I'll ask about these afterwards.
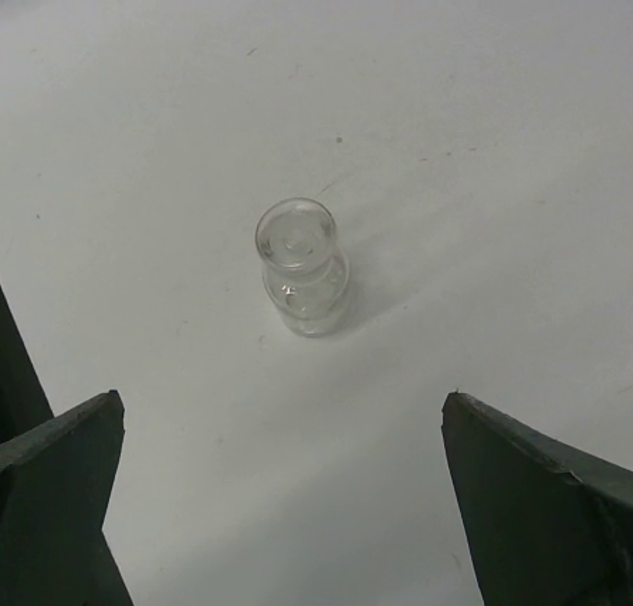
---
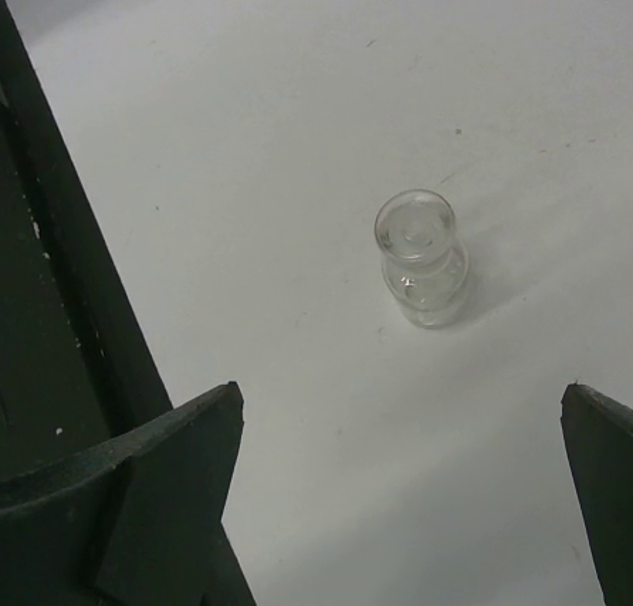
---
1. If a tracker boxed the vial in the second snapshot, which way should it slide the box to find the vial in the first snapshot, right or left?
left
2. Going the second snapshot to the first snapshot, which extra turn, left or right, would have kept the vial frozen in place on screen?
left
